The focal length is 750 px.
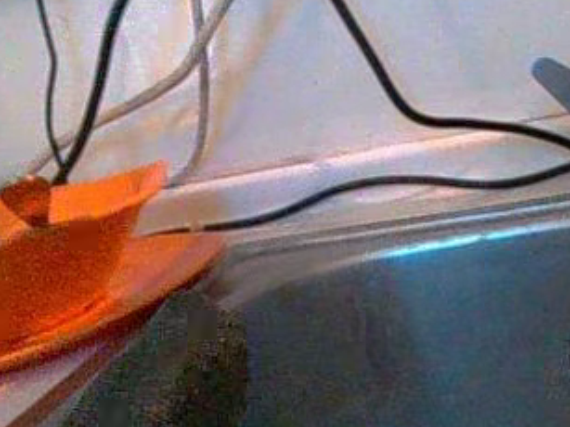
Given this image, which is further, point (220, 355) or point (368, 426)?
point (368, 426)

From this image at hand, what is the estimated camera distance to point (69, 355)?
1.191ft

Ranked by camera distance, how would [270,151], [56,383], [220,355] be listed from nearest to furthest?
1. [220,355]
2. [56,383]
3. [270,151]

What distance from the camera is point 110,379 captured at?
0.08 meters

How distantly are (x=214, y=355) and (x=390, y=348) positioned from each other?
1.139 feet

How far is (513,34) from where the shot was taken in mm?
466

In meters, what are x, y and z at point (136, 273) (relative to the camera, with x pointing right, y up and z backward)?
(-0.083, -0.035, -0.429)

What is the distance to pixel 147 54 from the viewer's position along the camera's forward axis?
52.7cm

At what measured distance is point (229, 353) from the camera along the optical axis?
95 millimetres

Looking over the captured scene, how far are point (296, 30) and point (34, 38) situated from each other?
7.50 inches

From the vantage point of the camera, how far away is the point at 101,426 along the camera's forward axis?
2.81 inches

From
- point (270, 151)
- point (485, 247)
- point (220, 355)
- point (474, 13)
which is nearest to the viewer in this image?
point (220, 355)

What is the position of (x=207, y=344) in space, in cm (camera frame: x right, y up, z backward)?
(-0.9, -1.6, -8.9)

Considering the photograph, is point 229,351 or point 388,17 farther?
point 388,17

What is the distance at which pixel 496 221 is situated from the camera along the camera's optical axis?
0.41 m

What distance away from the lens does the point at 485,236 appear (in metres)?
0.41

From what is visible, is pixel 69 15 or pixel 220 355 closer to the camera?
pixel 220 355

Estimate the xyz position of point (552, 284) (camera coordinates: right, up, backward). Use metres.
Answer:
(0.147, -0.040, -0.397)

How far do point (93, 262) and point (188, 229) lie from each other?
0.14 metres

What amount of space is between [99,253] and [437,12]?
25.6cm

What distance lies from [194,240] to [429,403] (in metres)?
0.17

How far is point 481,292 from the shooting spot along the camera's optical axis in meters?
0.41

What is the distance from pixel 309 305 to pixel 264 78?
177 millimetres
